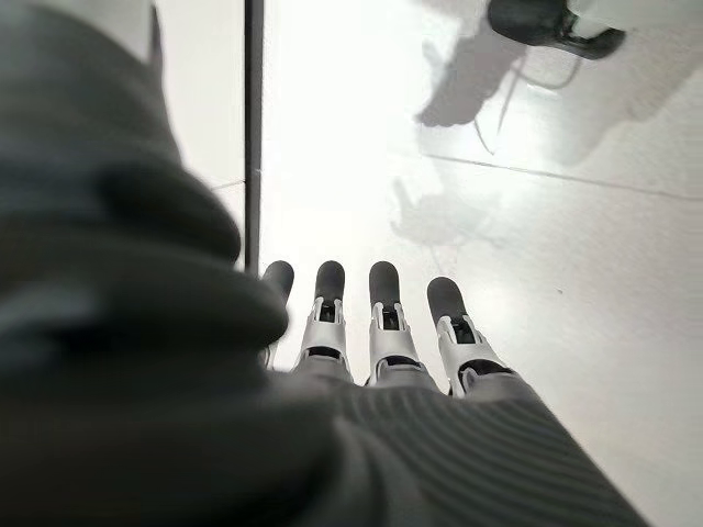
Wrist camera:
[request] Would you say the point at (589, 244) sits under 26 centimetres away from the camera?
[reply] No.
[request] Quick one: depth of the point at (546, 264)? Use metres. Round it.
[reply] 0.58 metres.
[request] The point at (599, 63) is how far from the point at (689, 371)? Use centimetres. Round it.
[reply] 54 centimetres.
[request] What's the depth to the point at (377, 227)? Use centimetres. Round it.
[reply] 68 centimetres.
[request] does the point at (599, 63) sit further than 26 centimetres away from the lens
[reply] Yes.
